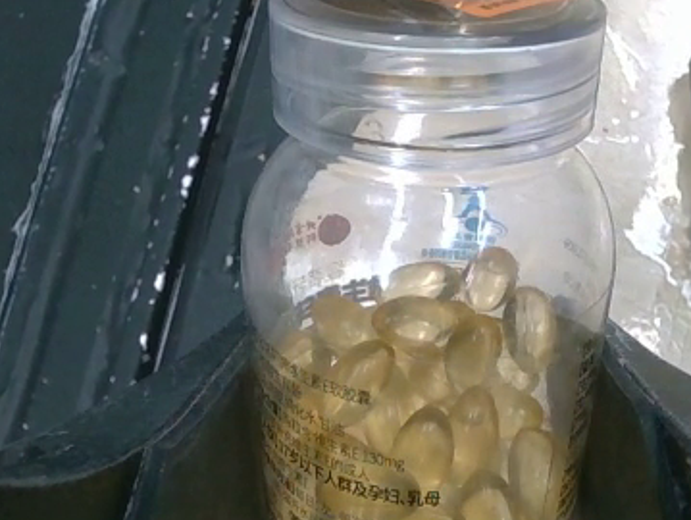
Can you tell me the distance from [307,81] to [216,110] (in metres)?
0.238

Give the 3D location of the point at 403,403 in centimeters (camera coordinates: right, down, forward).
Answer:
(0.7, 1.8, 9.5)

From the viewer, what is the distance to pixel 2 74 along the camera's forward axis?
1.087ft

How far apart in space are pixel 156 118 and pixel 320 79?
24.7 cm

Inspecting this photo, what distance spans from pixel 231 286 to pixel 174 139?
0.065 meters

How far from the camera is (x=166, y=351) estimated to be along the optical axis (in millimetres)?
314

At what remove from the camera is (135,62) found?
0.323m

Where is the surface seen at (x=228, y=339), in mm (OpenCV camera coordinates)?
(-18, 12, 120)

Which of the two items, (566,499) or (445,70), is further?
(566,499)

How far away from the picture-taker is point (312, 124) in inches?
3.58

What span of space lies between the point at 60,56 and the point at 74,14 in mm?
19

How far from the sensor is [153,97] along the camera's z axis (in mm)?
320

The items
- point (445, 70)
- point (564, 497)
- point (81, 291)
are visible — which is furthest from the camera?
point (81, 291)

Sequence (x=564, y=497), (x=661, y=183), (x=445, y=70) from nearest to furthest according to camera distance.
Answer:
(x=445, y=70)
(x=564, y=497)
(x=661, y=183)

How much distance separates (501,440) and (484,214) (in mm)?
30

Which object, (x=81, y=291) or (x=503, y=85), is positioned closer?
(x=503, y=85)

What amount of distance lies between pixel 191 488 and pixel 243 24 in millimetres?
267

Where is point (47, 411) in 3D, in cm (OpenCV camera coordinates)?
(-11.6, 5.9, 31.3)

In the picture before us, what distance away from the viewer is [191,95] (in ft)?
1.043

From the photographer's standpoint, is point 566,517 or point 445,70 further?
point 566,517

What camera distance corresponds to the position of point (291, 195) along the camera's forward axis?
9.9cm

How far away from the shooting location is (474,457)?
0.318 feet

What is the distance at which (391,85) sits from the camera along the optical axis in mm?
82
